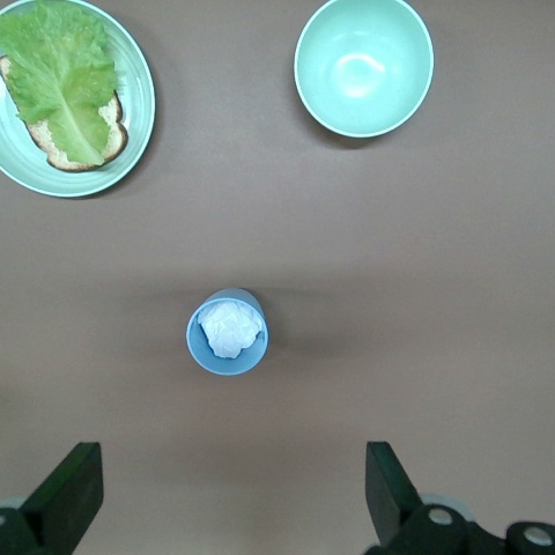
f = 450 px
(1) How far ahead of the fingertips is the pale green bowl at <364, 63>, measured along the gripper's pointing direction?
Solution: 33.0 cm.
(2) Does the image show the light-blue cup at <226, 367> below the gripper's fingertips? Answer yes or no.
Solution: No.
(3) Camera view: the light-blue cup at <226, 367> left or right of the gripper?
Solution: Left.
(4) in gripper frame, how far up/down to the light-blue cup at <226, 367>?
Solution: 4.9 cm down.
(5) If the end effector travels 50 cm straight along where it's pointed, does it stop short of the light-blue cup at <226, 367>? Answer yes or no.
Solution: No.
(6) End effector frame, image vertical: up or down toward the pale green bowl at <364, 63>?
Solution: Up.
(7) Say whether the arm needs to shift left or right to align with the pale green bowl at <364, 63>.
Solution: Right.
